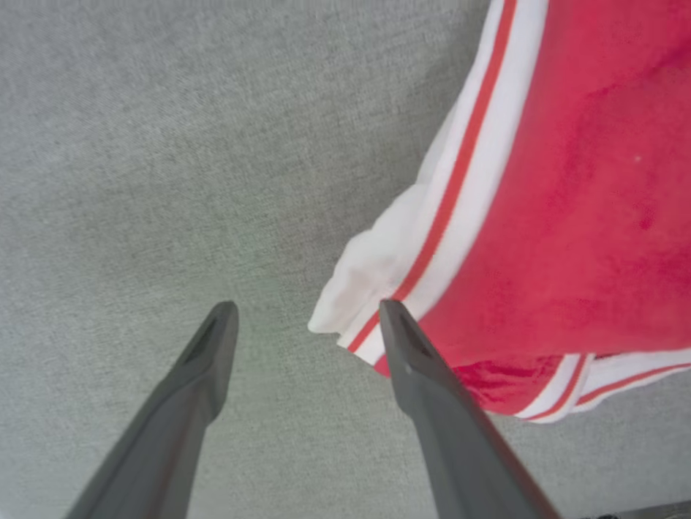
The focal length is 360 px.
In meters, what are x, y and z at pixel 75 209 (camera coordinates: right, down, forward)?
(-0.115, -0.021, 0.142)

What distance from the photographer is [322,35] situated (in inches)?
4.65

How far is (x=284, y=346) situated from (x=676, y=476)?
0.579ft

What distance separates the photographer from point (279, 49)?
120 mm

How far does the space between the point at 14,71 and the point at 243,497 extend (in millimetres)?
226

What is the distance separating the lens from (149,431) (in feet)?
0.205

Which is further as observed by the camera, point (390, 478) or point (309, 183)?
point (390, 478)

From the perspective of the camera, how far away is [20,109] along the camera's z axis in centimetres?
13.4

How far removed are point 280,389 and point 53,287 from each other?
116 mm

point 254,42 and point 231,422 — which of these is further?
point 231,422

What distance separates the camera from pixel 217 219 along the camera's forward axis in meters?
0.137

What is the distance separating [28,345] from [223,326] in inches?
5.90

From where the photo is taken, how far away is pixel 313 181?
13.1cm

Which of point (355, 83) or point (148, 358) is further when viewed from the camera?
point (148, 358)

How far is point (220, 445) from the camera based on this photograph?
0.565 ft

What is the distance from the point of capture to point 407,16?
0.114 meters

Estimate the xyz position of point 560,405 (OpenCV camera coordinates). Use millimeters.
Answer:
(77, 52, 134)

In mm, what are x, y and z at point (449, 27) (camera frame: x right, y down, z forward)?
(33, -74, 114)

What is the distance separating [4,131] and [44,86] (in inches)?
1.19

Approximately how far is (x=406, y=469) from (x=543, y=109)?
0.156 m

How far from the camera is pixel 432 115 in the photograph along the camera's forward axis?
0.396 ft
